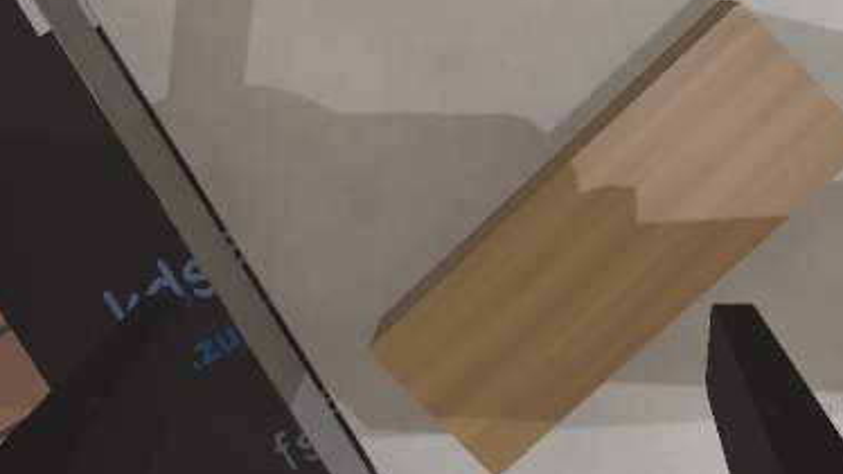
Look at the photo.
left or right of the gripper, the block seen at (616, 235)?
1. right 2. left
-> 1. right
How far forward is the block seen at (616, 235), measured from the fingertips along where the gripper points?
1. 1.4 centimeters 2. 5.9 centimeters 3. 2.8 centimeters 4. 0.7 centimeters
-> 2. 5.9 centimeters
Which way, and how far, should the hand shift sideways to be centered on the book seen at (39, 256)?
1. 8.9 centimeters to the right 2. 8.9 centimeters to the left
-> 2. 8.9 centimeters to the left
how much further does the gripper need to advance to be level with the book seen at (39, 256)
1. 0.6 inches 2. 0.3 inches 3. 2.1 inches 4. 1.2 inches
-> 3. 2.1 inches
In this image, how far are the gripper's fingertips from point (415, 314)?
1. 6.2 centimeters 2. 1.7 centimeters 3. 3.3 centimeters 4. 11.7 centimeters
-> 1. 6.2 centimeters
